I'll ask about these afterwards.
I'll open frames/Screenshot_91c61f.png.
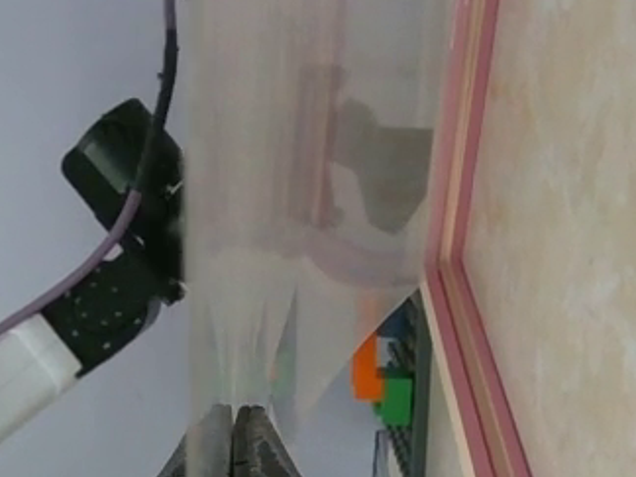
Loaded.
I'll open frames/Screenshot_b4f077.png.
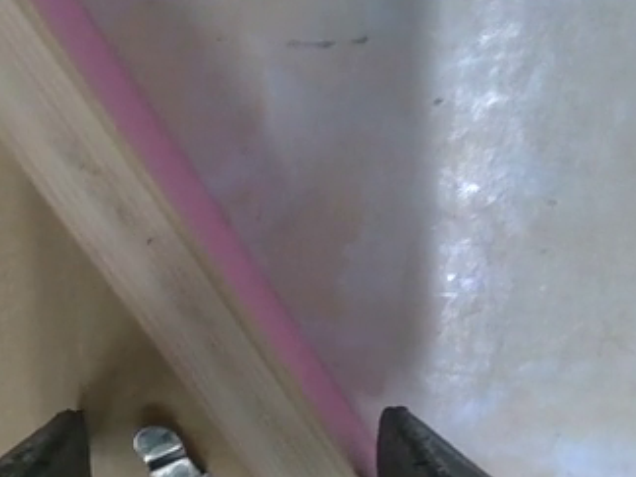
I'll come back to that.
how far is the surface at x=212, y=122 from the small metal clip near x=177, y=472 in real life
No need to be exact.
0.07 meters
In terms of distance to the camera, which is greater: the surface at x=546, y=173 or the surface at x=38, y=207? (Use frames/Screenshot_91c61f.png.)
The surface at x=38, y=207
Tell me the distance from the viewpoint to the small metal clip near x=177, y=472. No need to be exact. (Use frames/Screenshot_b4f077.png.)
0.16 meters
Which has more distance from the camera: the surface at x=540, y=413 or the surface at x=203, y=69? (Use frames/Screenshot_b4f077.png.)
The surface at x=540, y=413
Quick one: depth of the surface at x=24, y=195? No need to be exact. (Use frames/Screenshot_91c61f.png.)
0.75 meters
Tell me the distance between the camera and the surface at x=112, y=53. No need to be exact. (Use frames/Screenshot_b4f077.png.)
0.13 meters
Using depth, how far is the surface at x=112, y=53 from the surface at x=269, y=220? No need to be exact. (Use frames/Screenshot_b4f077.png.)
0.04 meters
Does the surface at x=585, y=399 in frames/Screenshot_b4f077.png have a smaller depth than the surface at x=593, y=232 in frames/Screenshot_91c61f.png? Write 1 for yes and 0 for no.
1
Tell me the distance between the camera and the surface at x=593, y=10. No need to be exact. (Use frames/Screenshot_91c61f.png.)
0.29 meters
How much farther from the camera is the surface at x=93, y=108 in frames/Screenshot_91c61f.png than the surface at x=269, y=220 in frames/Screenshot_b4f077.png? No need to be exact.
0.58 meters
